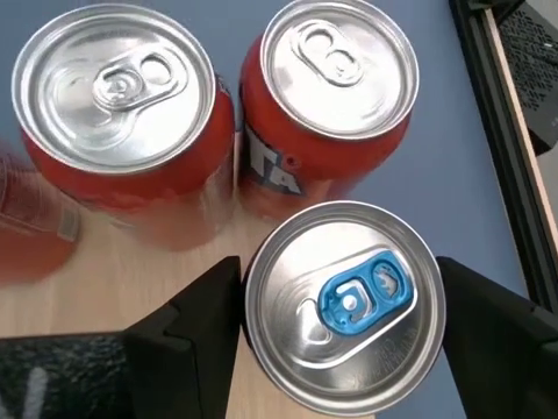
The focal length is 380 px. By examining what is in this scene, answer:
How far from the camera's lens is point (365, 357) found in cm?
9.1

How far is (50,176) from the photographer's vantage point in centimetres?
11.5

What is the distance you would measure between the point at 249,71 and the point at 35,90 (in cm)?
6.2

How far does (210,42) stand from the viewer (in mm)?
297

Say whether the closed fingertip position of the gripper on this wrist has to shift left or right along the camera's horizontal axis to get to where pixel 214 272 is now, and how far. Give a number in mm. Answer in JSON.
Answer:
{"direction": "left", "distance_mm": 34}

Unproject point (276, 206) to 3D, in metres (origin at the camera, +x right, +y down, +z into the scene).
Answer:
(-0.001, -0.001, 0.185)

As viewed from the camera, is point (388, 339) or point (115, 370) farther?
point (388, 339)

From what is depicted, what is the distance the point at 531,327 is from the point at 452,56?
0.331 meters

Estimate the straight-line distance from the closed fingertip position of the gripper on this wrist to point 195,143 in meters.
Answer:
0.059

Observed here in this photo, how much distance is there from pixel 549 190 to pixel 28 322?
5.142 feet

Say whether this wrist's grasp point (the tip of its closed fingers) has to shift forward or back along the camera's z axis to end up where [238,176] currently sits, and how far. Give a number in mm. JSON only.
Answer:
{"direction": "forward", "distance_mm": 97}

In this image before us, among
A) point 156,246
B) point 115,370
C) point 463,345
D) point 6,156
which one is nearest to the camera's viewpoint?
point 115,370

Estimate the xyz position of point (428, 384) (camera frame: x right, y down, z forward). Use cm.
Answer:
(10.6, 12.4, 25.7)

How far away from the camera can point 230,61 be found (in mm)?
297

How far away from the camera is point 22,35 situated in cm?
28.1

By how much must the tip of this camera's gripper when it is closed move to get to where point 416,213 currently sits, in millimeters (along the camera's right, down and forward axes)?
(90, -16, 181)

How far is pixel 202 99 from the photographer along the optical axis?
0.382 feet

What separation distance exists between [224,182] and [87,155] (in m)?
0.056

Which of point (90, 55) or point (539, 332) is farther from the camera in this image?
point (90, 55)

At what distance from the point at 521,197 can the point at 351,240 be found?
0.264 metres

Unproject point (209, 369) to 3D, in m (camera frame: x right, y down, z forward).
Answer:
(-0.014, 0.032, 0.075)

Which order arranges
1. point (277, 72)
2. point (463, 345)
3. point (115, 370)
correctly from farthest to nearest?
1. point (277, 72)
2. point (463, 345)
3. point (115, 370)

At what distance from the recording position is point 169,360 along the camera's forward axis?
0.059 metres

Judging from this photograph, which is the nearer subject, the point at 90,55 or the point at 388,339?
the point at 388,339

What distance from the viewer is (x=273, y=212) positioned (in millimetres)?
199

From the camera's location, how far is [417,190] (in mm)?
294

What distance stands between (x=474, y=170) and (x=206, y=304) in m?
0.296
